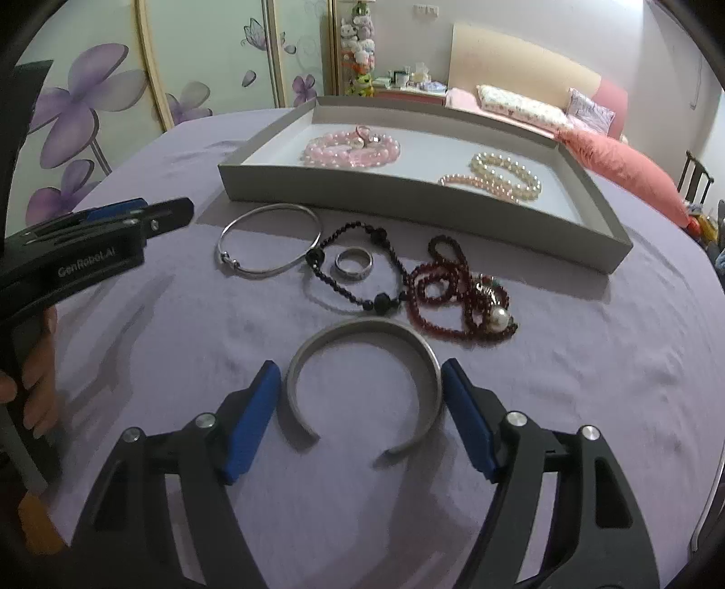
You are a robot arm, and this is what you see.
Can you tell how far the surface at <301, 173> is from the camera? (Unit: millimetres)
Its depth is about 170 mm.
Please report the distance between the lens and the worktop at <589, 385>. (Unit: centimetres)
Close to 11.2 cm.
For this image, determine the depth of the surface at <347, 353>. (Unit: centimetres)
The surface at <347, 353> sits about 13.0 cm away.
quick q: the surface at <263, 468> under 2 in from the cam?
no
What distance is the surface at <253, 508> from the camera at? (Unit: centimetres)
It's about 8.5 cm away.
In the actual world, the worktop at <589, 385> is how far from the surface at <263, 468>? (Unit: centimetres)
Estimated: 17.3 cm.
